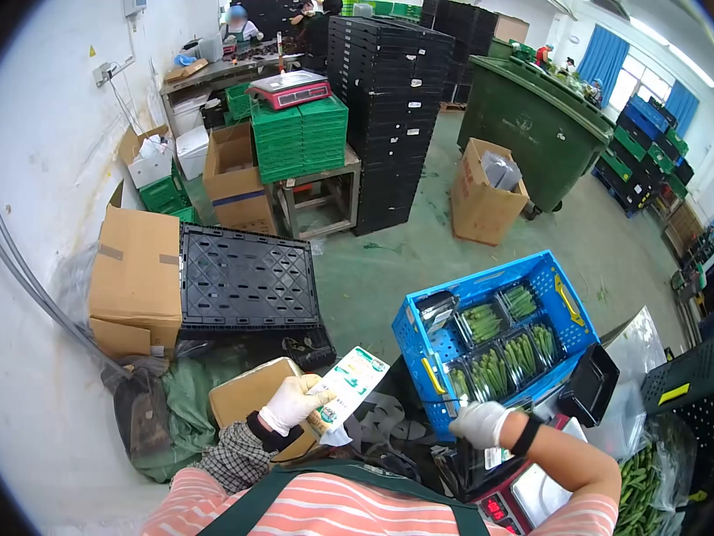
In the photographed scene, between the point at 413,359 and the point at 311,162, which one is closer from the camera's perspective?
the point at 413,359

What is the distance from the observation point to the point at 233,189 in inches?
48.02

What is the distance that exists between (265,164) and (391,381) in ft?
3.835

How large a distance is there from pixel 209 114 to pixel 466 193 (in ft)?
7.862

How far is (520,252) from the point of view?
183.4cm

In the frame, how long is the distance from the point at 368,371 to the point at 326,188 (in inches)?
65.27

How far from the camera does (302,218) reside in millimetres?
1785

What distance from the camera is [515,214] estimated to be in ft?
5.090

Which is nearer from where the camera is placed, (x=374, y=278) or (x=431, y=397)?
(x=431, y=397)

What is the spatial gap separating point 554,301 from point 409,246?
1.065 meters

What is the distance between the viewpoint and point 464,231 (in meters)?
1.743

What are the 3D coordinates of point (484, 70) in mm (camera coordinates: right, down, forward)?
(918, -1445, 1446)

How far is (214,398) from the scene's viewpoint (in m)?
0.686

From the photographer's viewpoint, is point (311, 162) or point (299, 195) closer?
point (311, 162)

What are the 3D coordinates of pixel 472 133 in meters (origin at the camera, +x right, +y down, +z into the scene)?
(0.980, -1.158, 1.990)

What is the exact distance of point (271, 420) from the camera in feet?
1.069

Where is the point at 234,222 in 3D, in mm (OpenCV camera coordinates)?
(-643, -239, 1314)

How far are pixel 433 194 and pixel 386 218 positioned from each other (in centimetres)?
63.0

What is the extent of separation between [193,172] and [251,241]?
1.569 meters

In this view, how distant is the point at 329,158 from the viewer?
1.187 metres

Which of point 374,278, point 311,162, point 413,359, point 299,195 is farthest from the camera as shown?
point 299,195

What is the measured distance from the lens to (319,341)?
125.2 centimetres

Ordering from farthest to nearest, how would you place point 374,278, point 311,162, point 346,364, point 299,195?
point 299,195
point 374,278
point 311,162
point 346,364
